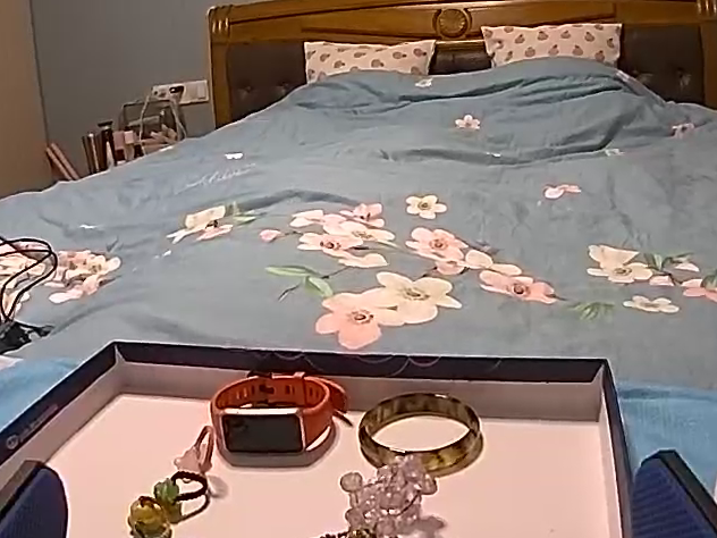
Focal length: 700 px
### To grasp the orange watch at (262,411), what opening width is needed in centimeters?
Around 6.8cm

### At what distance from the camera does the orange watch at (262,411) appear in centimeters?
Around 34.5cm

